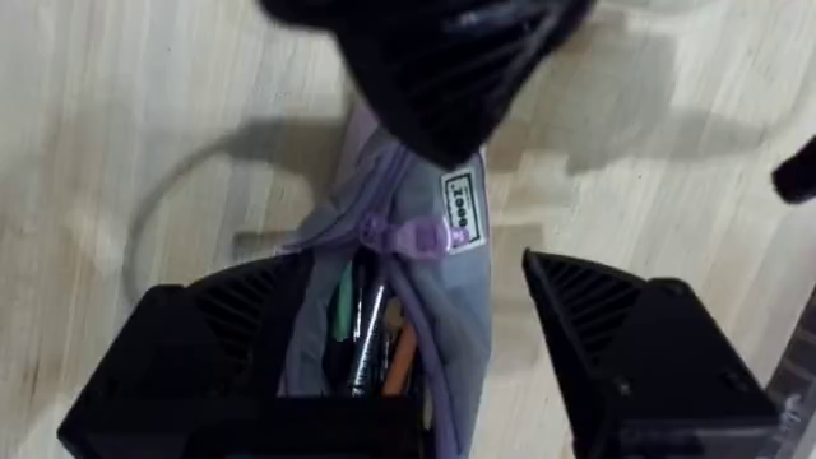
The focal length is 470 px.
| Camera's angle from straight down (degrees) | 15 |
